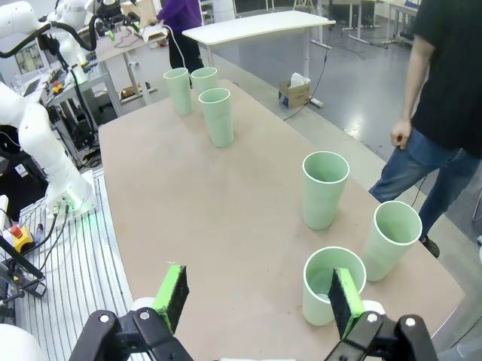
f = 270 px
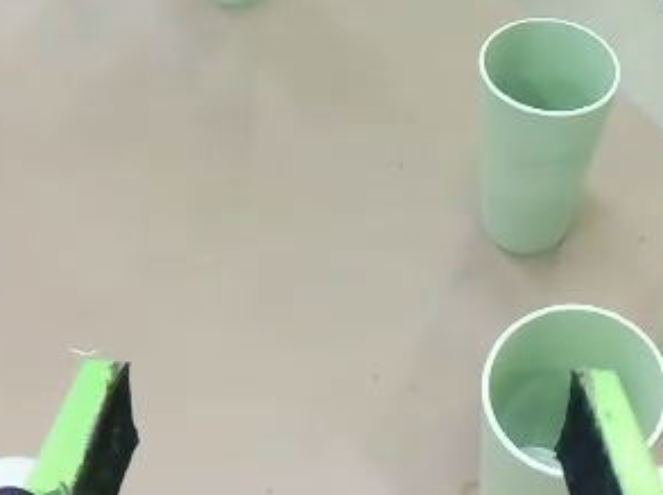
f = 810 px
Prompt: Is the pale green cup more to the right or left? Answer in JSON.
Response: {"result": "right"}

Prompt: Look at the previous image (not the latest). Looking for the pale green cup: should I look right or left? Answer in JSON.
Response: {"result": "right"}

